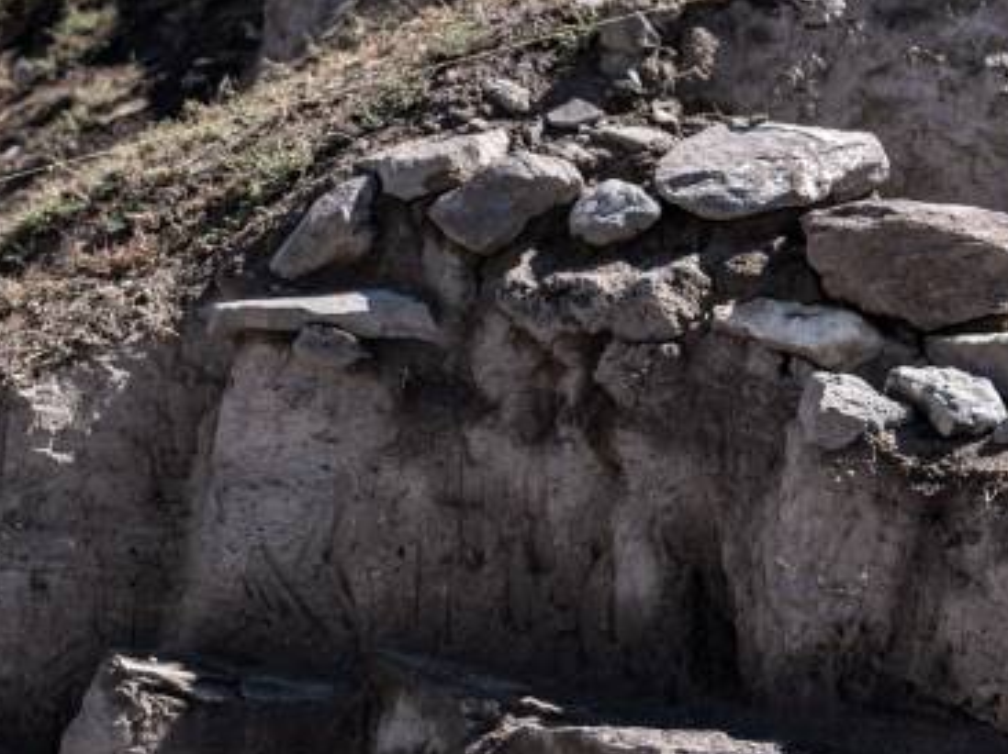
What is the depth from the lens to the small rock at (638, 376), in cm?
956.2
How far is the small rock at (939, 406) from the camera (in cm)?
897.7
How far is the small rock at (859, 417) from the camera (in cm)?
904.7
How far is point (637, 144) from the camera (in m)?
9.99
